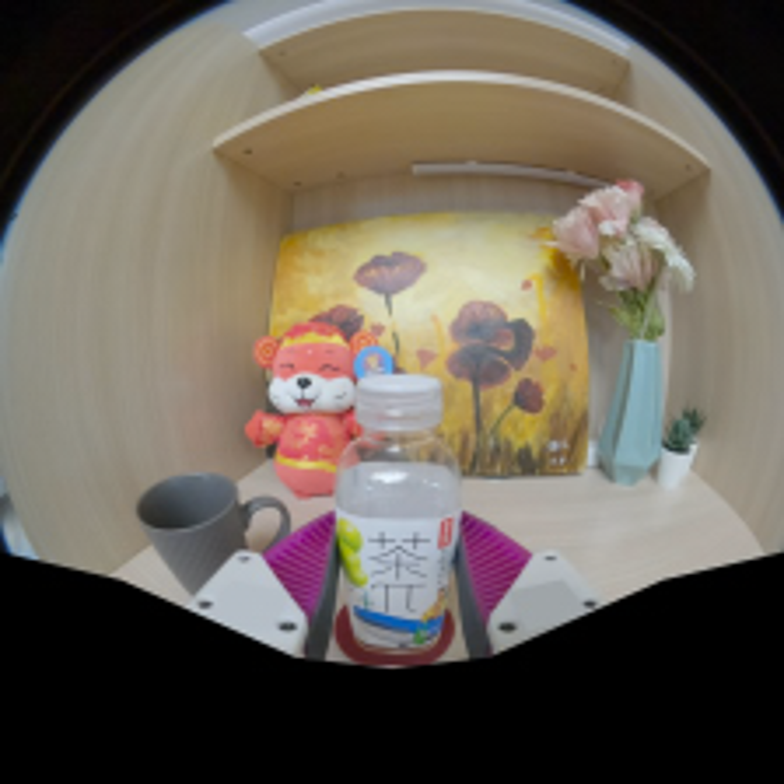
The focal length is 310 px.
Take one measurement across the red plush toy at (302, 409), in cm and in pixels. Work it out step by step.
True size ≈ 21.1 cm
Opposite edges: (288, 486), (319, 324)
Size in the image = √((319 - 288)² + (486 - 324)²) = 165 px
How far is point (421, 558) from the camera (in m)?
0.11
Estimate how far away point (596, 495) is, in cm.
32.2
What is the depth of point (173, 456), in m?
0.29
